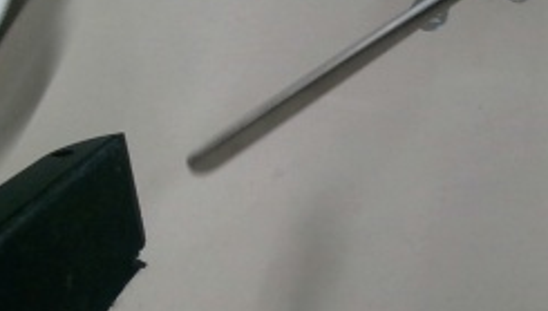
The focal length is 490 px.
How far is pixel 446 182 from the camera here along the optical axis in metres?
0.20

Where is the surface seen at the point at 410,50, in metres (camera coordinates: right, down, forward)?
(0.067, -0.051, 0.233)

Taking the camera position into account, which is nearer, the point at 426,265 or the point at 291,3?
the point at 426,265

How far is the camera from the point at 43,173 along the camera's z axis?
78 mm

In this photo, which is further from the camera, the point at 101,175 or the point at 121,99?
the point at 121,99

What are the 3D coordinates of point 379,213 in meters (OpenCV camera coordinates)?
(0.043, 0.024, 0.194)

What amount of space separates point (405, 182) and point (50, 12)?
0.611ft

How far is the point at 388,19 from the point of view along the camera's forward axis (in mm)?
244

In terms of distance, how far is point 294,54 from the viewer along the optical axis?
236mm

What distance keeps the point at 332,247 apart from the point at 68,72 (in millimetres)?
146

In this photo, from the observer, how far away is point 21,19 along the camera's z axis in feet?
0.81

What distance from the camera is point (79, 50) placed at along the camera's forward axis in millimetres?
245

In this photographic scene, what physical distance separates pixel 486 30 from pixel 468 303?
139 millimetres

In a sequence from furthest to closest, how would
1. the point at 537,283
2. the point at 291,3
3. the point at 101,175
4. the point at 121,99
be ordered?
1. the point at 291,3
2. the point at 121,99
3. the point at 537,283
4. the point at 101,175

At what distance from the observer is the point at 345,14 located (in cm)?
24.6

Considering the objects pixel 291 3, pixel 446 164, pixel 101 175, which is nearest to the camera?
pixel 101 175

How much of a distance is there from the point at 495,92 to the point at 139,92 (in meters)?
0.16

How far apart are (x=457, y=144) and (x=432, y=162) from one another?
0.01 meters

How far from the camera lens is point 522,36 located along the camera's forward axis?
0.23 m

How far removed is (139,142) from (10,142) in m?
0.05

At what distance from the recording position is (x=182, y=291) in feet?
0.61

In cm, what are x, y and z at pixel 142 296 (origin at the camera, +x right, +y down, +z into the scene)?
(-4.9, 5.3, 18.5)

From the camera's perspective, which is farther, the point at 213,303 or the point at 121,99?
the point at 121,99
